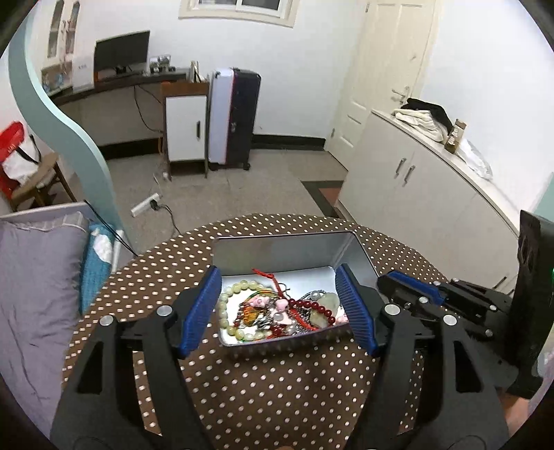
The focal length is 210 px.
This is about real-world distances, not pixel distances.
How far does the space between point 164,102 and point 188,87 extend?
0.17 metres

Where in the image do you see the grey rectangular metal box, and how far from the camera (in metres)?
(284, 247), 0.204 metres

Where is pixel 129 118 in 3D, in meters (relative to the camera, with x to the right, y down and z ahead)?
(-1.359, -0.874, 1.462)

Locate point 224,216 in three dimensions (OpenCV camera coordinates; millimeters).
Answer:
(-328, 16, 1287)

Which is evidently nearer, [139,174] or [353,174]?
[353,174]

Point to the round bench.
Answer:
[277,387]

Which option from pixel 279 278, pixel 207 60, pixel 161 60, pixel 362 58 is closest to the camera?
pixel 279 278

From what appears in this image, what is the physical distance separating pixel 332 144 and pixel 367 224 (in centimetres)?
135.7

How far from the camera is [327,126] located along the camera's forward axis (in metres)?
2.24

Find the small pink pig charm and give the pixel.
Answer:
[260, 301]

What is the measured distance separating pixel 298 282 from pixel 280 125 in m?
2.12

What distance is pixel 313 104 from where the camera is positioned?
2015 mm

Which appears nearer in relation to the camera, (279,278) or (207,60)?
(279,278)

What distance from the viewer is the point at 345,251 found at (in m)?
0.23

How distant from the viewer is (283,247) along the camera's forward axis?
8.02 inches

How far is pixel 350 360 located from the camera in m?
0.17

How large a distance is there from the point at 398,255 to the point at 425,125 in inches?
42.11

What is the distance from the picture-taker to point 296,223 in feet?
1.00

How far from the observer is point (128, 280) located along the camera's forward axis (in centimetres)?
18.6

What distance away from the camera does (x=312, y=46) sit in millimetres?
1568
